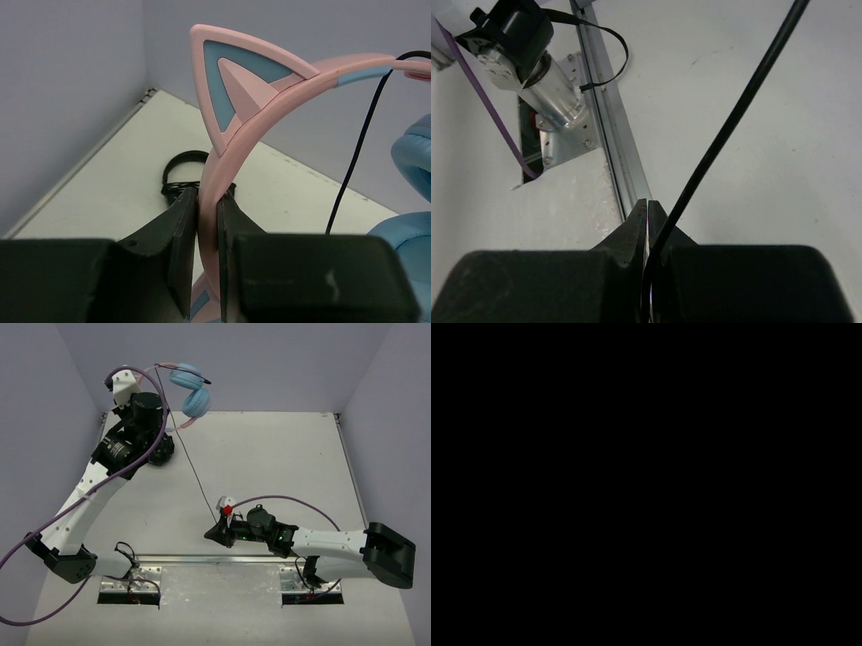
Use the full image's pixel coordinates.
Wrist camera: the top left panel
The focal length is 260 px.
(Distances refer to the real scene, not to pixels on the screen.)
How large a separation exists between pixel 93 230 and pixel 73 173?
0.483ft

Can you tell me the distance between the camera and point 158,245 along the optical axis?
0.072 m

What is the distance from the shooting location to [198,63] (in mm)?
104

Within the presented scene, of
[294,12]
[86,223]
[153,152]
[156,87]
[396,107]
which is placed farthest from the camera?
[156,87]

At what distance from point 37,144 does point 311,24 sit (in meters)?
0.560

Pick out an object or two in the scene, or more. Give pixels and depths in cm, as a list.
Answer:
- cat ear (235, 74): 10.3 cm
- pink headband (283, 90): 10.5 cm

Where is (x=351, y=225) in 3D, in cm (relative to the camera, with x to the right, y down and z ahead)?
(33.6, 15.1, 65.5)

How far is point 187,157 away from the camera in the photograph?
64.0 cm

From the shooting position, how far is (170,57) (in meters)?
0.670

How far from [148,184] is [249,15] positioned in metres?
0.415

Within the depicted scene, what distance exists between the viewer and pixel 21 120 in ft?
1.472

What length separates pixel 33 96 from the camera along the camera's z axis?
0.447 meters

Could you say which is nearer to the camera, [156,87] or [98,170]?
[98,170]

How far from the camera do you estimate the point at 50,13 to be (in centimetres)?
40.3

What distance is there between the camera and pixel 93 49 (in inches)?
20.39

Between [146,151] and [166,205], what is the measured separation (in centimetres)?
15.2

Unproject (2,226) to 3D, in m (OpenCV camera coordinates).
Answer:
(-0.424, 0.122, 0.515)

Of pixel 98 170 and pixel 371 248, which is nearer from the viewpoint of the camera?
pixel 371 248
